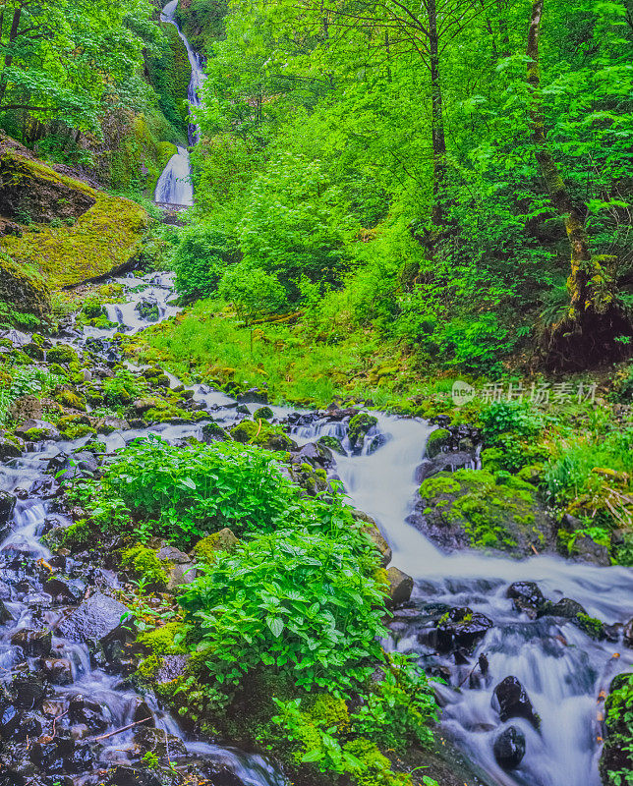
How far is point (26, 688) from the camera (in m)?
2.961
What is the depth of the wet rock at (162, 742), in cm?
276.6
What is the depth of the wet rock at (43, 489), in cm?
523.6
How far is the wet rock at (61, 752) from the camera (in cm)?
260.4
